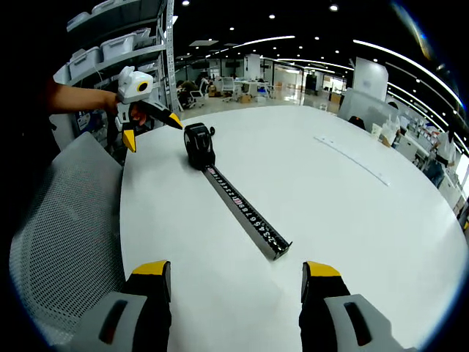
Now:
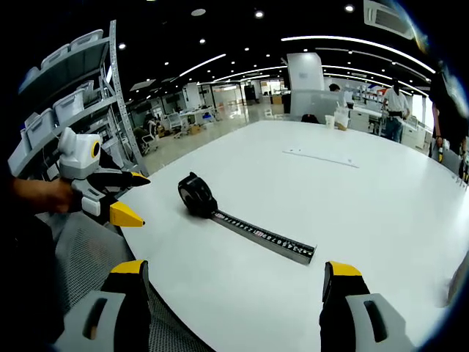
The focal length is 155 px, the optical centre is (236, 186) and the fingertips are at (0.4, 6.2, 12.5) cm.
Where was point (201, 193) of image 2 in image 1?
[199, 141]
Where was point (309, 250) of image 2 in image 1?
[281, 244]
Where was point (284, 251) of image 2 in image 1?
[253, 232]
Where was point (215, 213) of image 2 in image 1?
[208, 167]
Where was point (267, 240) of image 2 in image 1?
[241, 212]
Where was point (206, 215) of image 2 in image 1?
[199, 166]
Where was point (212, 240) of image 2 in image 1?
[193, 190]
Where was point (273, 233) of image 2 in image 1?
[252, 207]
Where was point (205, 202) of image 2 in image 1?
[202, 151]
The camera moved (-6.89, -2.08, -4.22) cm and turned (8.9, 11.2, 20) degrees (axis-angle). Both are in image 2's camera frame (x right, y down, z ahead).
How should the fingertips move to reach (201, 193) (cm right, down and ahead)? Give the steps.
Same point in image 1: (199, 141)
Lens distortion: small
With the camera's turn undone = (199, 141) rotated by (-8.9, -11.2, -20) degrees = (157, 185)
Shift in x = 157 − 201 = -44 px
Pixels from centre = 157 − 236 = -79 px
Depth = (focal length × move right − pixels from centre × move ahead) / shift = (155 × (-6.89) − (-79) × (-4.22)) / (-44) = (-1067.95 − 333.38) / (-44) = -1401.33 / (-44) = 31.8 cm
Right of the camera ≈ -7.3 cm
Down from the camera ≈ 1.6 cm
Offset = (right, down, depth) − fingertips = (-7.3, 1.6, 31.8) − (0.4, 6.2, 12.5) = (-7.7, -4.6, 19.3) cm
Between the fingers? no
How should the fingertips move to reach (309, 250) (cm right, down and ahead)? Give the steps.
Same point in image 1: (281, 244)
Lens distortion: too large to triangulate
Depth by eye ≈ 21.1 cm
Right of the camera ≈ 11.5 cm
Down from the camera ≈ 10.0 cm
Offset = (right, down, depth) − fingertips = (11.5, 10.0, 21.1) − (0.4, 6.2, 12.5) = (11.1, 3.8, 8.6) cm
Between the fingers? no
